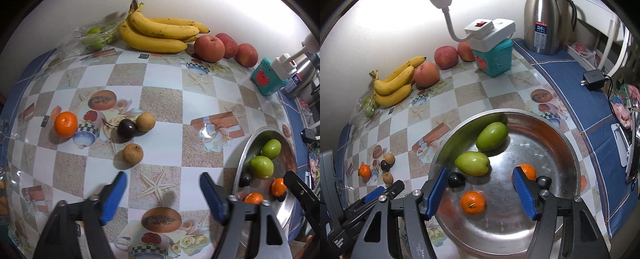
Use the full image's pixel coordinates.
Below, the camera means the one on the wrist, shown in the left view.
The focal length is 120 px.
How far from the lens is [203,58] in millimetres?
222

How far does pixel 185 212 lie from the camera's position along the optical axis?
14.3 cm

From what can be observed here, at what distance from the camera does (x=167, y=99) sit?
0.611ft

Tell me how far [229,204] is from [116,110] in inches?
7.22

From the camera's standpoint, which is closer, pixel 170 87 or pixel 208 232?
pixel 208 232

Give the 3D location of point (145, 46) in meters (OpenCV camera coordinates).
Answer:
(-0.034, -0.203, 0.206)

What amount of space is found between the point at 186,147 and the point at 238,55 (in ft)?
1.067

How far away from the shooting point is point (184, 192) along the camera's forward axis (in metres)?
0.152

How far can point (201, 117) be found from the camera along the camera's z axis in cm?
18.4

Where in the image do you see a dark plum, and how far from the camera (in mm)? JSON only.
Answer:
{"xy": [127, 128], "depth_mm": 150}

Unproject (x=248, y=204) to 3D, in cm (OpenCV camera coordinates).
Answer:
(6.2, 4.6, 6.2)

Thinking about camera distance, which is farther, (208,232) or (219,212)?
(208,232)

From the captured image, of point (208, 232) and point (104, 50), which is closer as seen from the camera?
point (208, 232)

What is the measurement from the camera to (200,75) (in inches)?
8.36

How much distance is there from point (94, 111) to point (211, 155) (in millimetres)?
194

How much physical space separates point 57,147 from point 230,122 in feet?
0.985

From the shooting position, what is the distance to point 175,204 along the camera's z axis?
146 millimetres

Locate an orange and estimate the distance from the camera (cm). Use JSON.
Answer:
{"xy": [65, 124], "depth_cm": 13.2}

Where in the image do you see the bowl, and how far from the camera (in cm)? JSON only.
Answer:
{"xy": [242, 160], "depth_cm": 13.8}

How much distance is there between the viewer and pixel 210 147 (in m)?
0.173
